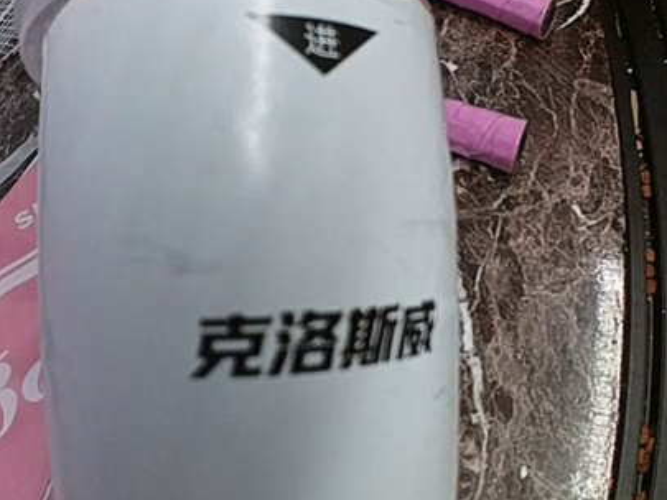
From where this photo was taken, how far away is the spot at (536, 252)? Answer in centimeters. About 26.9 centimeters.
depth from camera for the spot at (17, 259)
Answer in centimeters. It's about 30.6 centimeters away.
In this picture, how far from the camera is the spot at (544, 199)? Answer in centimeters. About 28.1 centimeters.
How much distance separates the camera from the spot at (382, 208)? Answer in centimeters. Depth: 5.3 centimeters.
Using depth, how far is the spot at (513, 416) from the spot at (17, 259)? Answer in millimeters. roughly 289 millimeters
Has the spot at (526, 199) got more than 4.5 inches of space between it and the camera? Yes.
